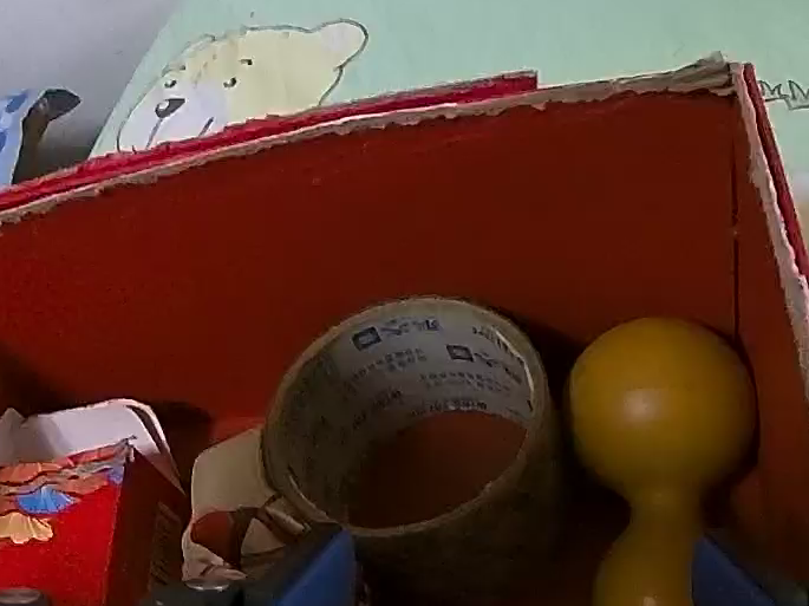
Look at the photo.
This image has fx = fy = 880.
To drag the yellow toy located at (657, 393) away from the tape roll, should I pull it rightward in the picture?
Yes.

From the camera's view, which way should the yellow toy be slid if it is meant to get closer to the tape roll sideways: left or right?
Left.

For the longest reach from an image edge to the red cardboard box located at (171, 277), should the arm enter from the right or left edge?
Right.

